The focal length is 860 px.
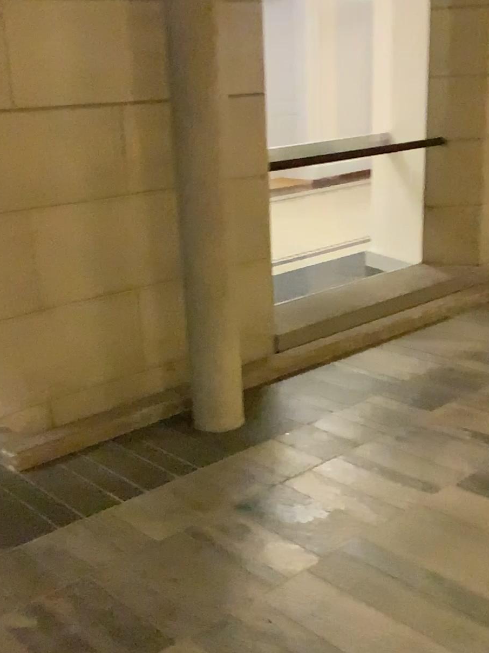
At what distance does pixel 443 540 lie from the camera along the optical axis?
2683mm

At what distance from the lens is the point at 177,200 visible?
12.2 feet

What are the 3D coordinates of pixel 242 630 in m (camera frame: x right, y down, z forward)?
(-0.01, 0.82, 2.29)

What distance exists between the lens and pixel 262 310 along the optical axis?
165 inches

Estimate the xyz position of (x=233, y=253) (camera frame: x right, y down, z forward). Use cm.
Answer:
(-5, -31, 364)

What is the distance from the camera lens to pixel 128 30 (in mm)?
3645

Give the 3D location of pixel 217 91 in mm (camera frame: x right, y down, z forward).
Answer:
(-107, -933, 3447)

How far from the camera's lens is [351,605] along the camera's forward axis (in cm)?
238

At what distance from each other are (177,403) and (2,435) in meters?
0.77

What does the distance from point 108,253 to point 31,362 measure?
579 millimetres

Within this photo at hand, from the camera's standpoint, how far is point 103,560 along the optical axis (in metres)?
2.64

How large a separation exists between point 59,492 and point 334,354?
70.5 inches

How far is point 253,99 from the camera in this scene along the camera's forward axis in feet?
13.7

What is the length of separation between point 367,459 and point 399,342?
1420 millimetres

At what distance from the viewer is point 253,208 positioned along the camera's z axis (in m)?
4.04

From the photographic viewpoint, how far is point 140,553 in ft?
8.80

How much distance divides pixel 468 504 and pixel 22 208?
2037 mm
